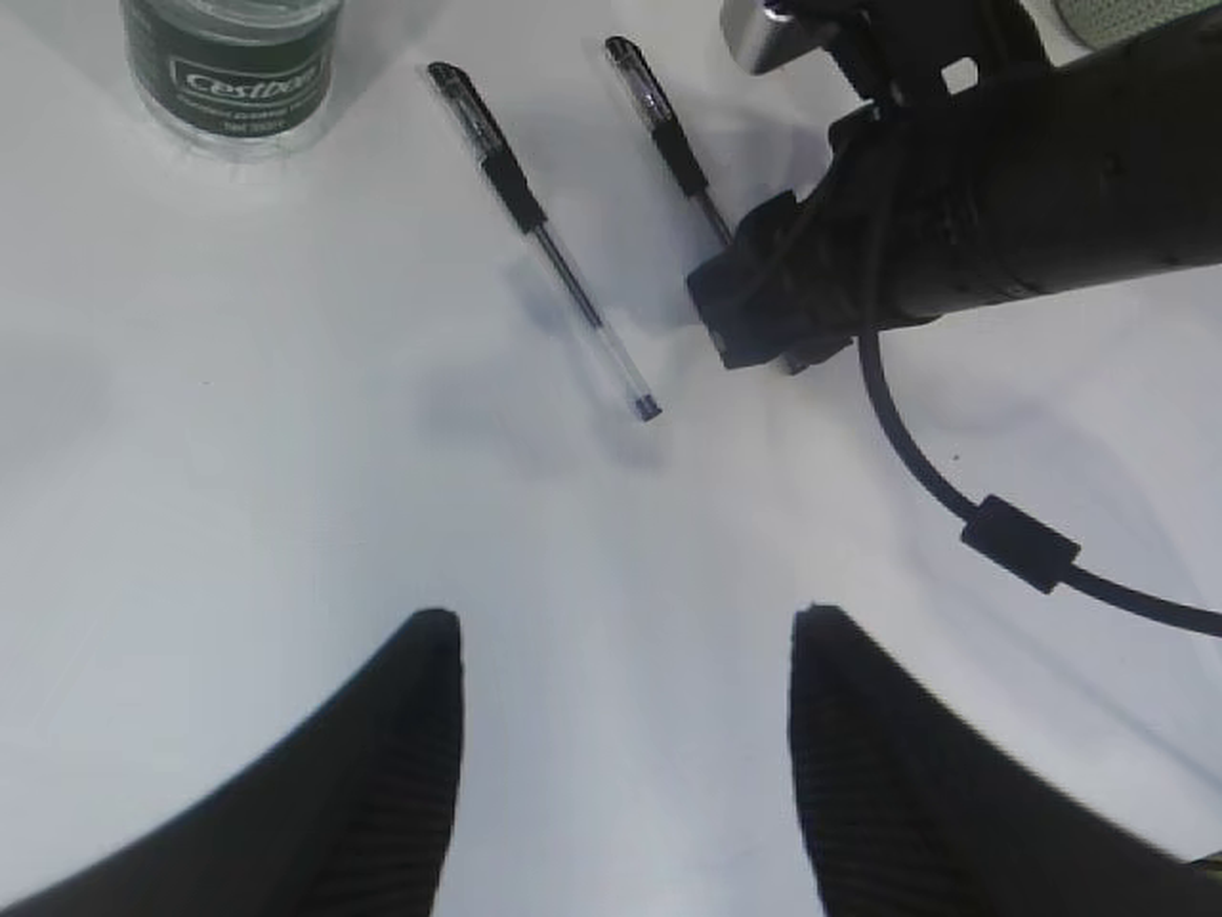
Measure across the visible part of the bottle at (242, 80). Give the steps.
True span ≈ 5.5 cm
Edges: (136, 80), (329, 80)
Span in the image = 329 − 136 = 193 px
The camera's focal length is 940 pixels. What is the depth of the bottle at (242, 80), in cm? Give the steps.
Distance = focal length × true span / span in the image = 940 × 5.5 / 193 = 26.8 cm
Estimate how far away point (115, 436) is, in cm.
28.9
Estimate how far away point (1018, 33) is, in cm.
22.7
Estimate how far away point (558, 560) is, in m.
0.331
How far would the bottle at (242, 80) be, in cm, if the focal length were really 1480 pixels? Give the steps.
Distance = focal length × true span / span in the image = 1480 × 5.5 / 193 = 42.2 cm
